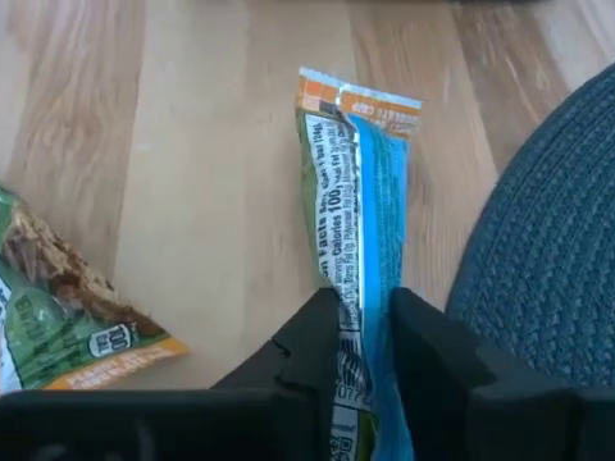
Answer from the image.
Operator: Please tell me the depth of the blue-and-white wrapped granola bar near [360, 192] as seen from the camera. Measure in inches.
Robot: Its depth is about 4.4 in.
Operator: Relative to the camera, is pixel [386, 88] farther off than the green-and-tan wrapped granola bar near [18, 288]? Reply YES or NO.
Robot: YES
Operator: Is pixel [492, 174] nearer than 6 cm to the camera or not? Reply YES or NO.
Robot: NO
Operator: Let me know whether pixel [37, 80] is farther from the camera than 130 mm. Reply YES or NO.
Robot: YES
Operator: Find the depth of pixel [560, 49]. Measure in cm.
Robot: 16.3 cm or so.
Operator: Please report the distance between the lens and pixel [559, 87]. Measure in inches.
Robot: About 6.1 in.
